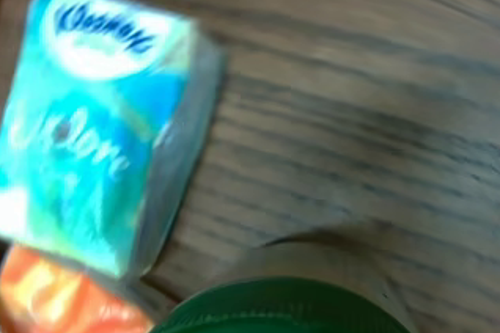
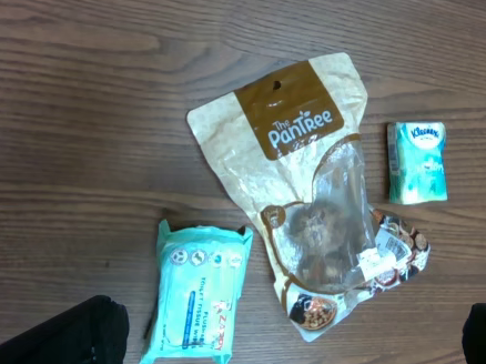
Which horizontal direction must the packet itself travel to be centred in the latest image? Left
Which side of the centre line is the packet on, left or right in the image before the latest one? Left
